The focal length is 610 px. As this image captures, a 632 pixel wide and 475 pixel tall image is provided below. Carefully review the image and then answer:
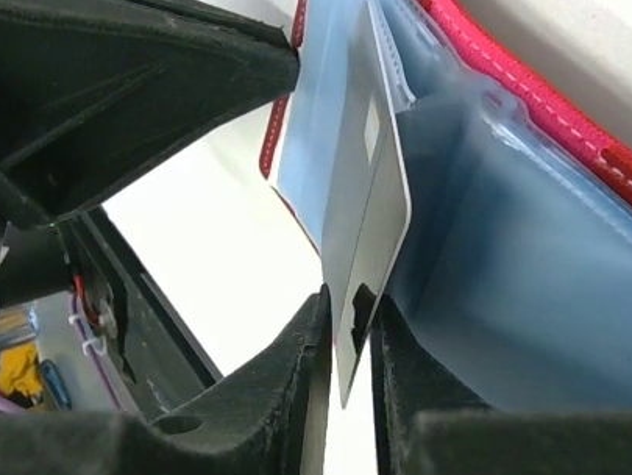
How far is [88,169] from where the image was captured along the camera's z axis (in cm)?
17.6

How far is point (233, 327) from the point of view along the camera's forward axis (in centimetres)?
28.3

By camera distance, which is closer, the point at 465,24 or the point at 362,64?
the point at 465,24

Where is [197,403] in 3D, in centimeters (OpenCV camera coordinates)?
(-1.6, 2.3, 8.7)

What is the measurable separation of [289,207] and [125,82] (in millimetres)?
71

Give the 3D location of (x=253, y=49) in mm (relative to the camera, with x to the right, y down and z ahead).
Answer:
(-16, -49, 160)

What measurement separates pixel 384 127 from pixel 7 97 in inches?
3.76

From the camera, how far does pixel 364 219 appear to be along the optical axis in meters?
0.137

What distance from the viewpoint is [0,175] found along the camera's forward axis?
156 millimetres

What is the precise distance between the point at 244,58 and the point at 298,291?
0.091 meters

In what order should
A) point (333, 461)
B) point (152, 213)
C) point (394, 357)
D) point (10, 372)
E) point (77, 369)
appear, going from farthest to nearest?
point (10, 372) → point (77, 369) → point (152, 213) → point (333, 461) → point (394, 357)

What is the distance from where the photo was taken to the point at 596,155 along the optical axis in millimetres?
98

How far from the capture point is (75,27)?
0.141 metres

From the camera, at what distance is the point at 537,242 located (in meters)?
0.111

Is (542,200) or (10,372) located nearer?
(542,200)

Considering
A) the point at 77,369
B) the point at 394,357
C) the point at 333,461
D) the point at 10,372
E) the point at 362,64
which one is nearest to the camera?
the point at 394,357

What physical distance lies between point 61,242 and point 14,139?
340 mm

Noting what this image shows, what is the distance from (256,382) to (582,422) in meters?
0.066

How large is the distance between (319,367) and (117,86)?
92mm

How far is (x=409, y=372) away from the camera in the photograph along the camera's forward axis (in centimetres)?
9.4

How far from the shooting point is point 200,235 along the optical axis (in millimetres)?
286

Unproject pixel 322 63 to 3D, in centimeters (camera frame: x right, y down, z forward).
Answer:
(0.2, -4.5, 15.9)
